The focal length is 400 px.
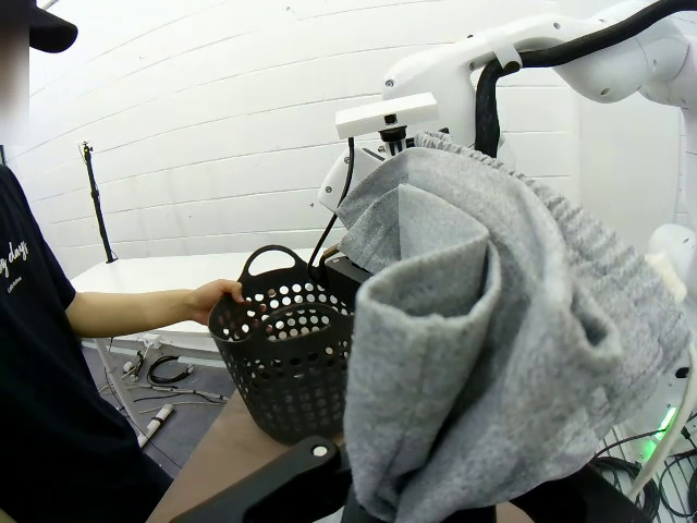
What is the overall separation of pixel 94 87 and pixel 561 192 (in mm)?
2521

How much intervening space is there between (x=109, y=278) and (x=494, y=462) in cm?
158.8

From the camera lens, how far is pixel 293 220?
1818 mm

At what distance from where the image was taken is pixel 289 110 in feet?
5.474

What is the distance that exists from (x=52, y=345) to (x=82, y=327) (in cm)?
12.7

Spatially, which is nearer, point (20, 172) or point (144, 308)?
point (144, 308)

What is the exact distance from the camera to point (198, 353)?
2.154m

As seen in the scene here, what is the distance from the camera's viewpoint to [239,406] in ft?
2.104

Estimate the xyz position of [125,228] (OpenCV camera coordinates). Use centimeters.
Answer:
(-129.8, -22.8, 204.3)

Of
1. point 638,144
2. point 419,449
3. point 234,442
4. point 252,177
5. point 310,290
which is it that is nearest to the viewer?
point 419,449

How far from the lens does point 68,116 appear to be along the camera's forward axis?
71.76 inches

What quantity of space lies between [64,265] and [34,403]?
8.186ft

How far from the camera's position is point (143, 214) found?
198.2cm

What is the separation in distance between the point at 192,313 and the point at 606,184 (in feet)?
5.544

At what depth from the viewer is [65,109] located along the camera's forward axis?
1.806m

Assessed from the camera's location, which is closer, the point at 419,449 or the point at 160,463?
the point at 419,449

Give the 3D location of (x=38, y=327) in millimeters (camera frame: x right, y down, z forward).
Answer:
(-414, 81, 407)

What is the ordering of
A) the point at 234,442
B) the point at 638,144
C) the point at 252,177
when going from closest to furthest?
the point at 234,442
the point at 638,144
the point at 252,177

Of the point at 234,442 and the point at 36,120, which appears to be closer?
the point at 234,442

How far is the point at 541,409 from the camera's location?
0.202 feet

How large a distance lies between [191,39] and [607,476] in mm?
2200

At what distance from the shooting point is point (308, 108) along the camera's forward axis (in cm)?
165.4

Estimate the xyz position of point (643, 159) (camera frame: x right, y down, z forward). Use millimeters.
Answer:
(1286, -468, 1323)
